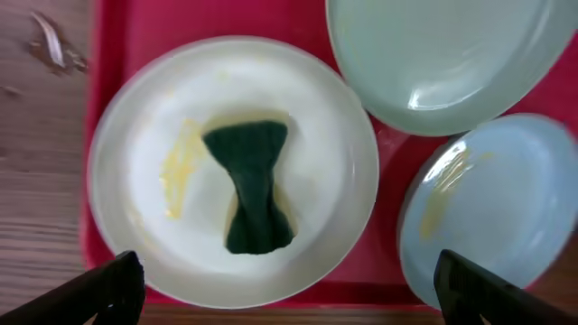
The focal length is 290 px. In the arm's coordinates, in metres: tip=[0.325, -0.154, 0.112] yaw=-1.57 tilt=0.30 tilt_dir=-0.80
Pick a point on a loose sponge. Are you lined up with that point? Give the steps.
Loose sponge: at (250, 184)
Going straight down, the gripper lands at: (256, 182)
Error right in the image ≈ -0.004 m
Error up in the image ≈ -0.002 m
Image right, in the arm's axes = (cos(yaw), sin(yaw)) = (cos(-1.57), sin(-1.57)) = (0.001, -1.000)
Image up, in the arm's axes = (-sin(yaw), cos(yaw)) = (1.000, 0.001)
Move = error right * image right + error up * image up = -0.004 * (0.001, -1.000) + (-0.002) * (1.000, 0.001) = (-0.002, 0.004) m
Goal = tip + move = (0.325, -0.154) + (-0.002, 0.004) = (0.323, -0.150) m
Length of the move = sqrt((-0.002)^2 + 0.004^2) = 0.004 m
Lined up (within 0.02 m)? 0.004 < 0.02, so yes
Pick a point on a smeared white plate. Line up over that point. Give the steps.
Smeared white plate: at (145, 135)
Going straight down, the gripper lands at: (256, 182)
Error right in the image ≈ -0.067 m
Error up in the image ≈ 0.026 m
Image right, in the arm's axes = (cos(yaw), sin(yaw)) = (cos(-1.57), sin(-1.57)) = (0.001, -1.000)
Image up, in the arm's axes = (-sin(yaw), cos(yaw)) = (1.000, 0.001)
Move = error right * image right + error up * image up = -0.067 * (0.001, -1.000) + 0.026 * (1.000, 0.001) = (0.026, 0.067) m
Goal = tip + move = (0.325, -0.154) + (0.026, 0.067) = (0.351, -0.087) m
Length of the move = sqrt(0.026^2 + 0.067^2) = 0.072 m
Lined up to begin with (within 0.02 m)? 0.072 >= 0.02, so no
